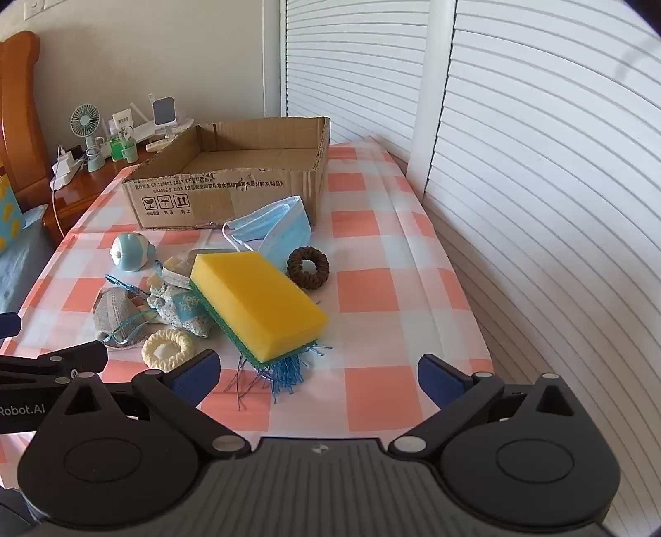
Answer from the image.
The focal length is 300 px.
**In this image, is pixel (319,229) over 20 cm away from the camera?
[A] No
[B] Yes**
[B]

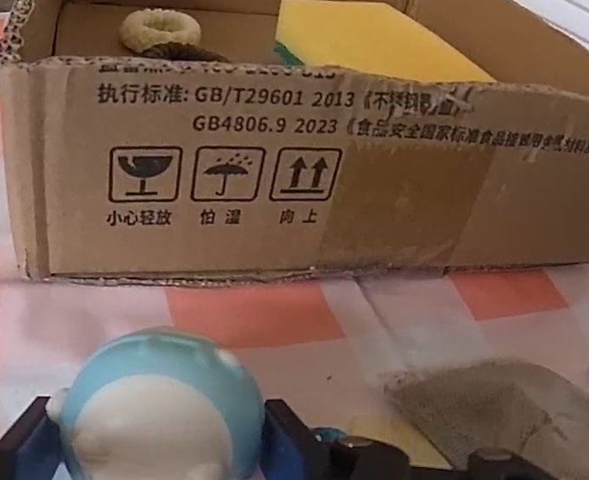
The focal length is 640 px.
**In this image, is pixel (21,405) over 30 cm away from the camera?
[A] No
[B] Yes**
[A]

